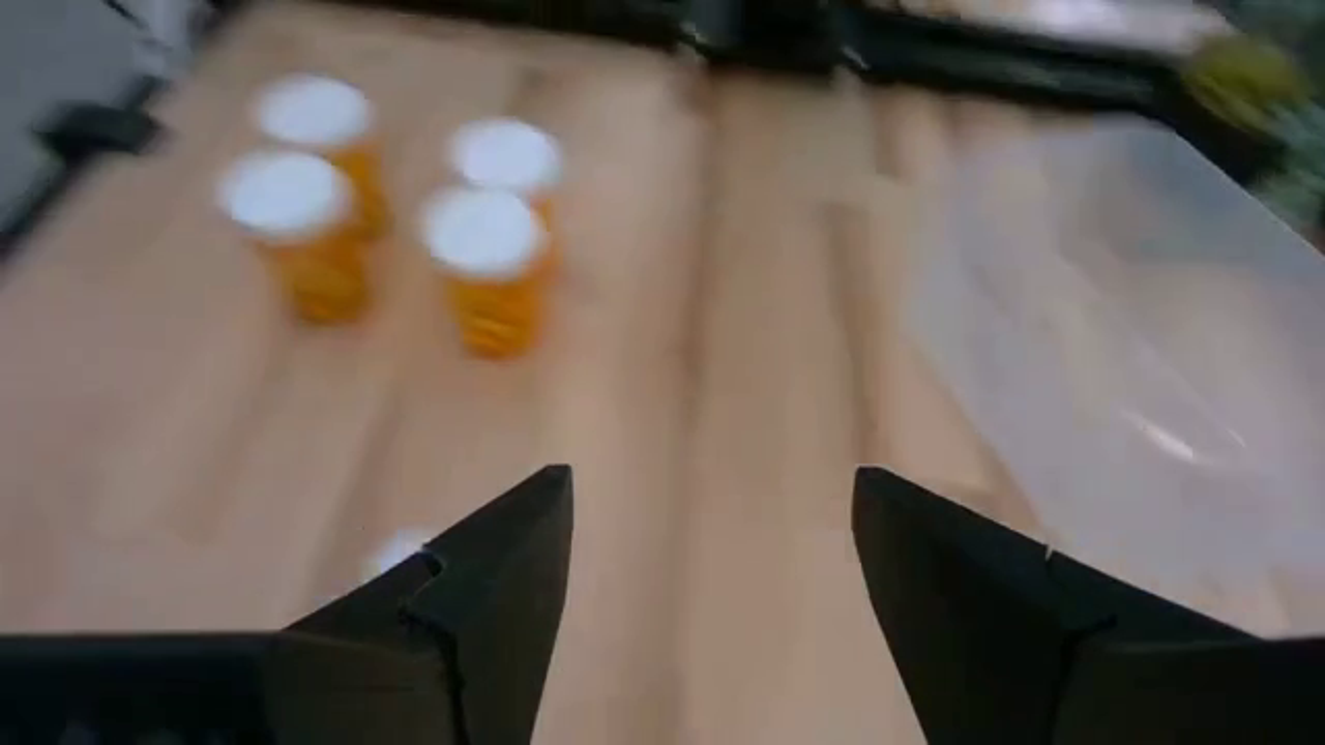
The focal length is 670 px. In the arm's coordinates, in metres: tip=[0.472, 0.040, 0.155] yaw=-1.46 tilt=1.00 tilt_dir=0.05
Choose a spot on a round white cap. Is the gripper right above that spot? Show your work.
Round white cap: at (504, 152)
Where the gripper would land: (647, 696)
Gap right in the picture ≈ -0.071 m
Gap up in the picture ≈ 0.204 m
Picture right, in the arm's axes = (cos(yaw), sin(yaw)) = (cos(-1.46), sin(-1.46)) = (0.111, -0.994)
Picture up, in the arm's axes = (-sin(yaw), cos(yaw)) = (0.994, 0.111)
Move = gap right × picture right + gap up × picture up = -0.071 × (0.111, -0.994) + 0.204 × (0.994, 0.111) = (0.195, 0.093) m
New position = tip + move = (0.472, 0.040) + (0.195, 0.093) = (0.667, 0.133) m
Distance to move = √(0.195² + 0.093²) = 0.216 m
Lined up (within 0.02 m)? 0.216 ≥ 0.02, so no
